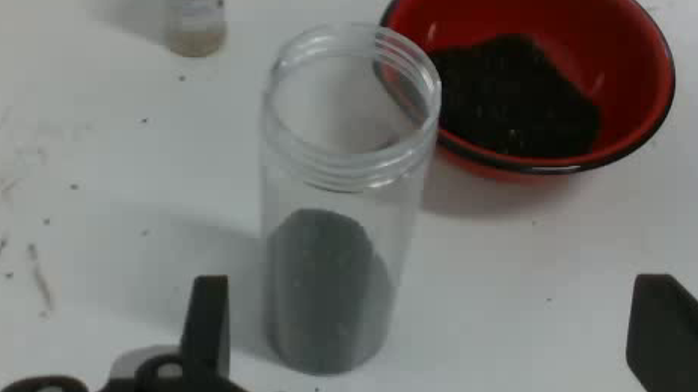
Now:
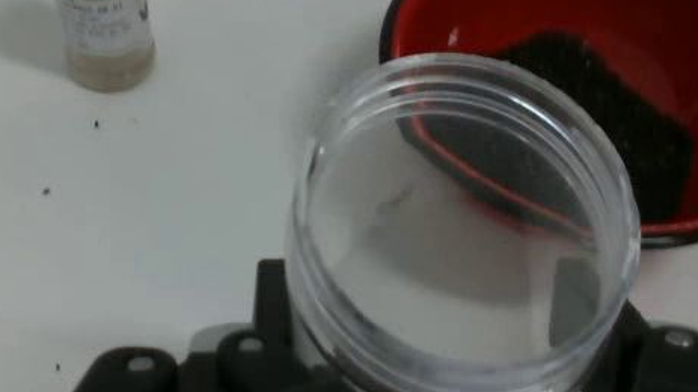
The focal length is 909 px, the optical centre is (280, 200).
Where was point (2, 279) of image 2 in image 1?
[112, 175]
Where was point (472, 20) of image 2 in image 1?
[447, 24]
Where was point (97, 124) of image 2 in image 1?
[182, 78]
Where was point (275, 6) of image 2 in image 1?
[316, 4]
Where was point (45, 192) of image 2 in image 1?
[144, 121]
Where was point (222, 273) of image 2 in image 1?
[259, 183]
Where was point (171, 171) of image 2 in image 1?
[230, 114]
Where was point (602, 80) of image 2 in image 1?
[545, 71]
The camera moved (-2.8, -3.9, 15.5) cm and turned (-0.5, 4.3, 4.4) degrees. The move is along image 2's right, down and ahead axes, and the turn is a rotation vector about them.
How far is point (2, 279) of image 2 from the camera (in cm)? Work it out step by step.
In image 1: (112, 175)
Lens distortion: small
Without the rotation = (112, 175) rotated by (0.5, -4.3, -4.4) degrees = (39, 182)
Parallax in y = 182 − 279 = -97 px
Pixels from centre = 182 − 200 = -18 px
Depth = (focal length × move down − pixels from centre × move ahead) / parallax = (909 × (-3.9) − (-18) × 15.5) / (-97) = (-3545.1 − (-279)) / (-97) = -3266.1 / (-97) = 33.7 cm
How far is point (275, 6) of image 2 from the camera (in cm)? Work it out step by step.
In image 1: (316, 4)
Lens distortion: small
Without the rotation = (316, 4) rotated by (0.5, -4.3, -4.4) degrees = (232, -4)
Parallax in x = 232 − 275 = -43 px
Pixels from centre = 232 − 280 = -48 px
Depth = (focal length × move right − pixels from centre × move ahead) / parallax = (909 × (-2.8) − (-48) × 15.5) / (-43) = (-2545.2 − (-744)) / (-43) = -1801.2 / (-43) = 41.9 cm
